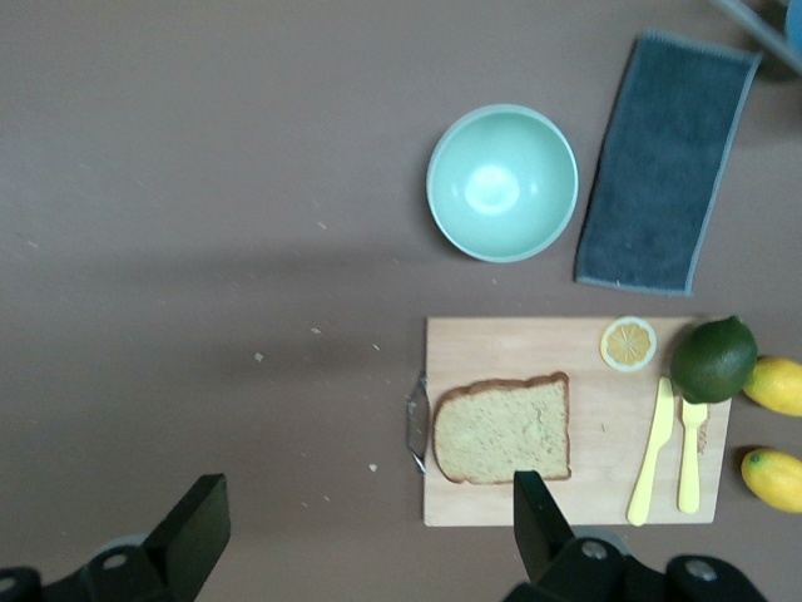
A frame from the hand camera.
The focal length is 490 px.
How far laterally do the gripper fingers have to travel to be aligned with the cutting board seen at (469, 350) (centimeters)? 8.1 cm to the right, roughly.
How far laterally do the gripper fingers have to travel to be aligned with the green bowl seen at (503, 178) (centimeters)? 10.9 cm to the right, roughly.
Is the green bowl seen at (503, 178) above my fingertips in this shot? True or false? True.
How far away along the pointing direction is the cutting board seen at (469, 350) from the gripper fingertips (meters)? Looks like 0.333 m.
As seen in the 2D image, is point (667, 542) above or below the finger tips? In the 2D image, point (667, 542) is below the finger tips.
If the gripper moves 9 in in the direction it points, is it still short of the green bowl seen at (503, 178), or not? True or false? True.
